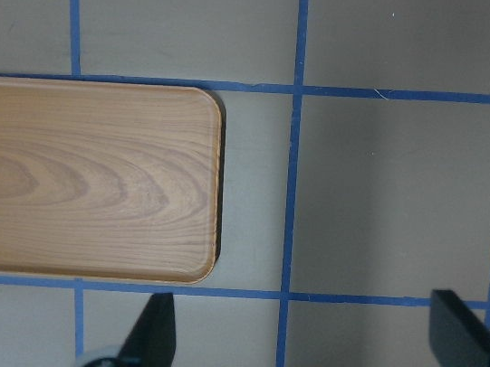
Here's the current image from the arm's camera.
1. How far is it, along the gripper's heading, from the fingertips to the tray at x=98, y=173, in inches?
12.5 in
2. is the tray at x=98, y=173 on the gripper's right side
No
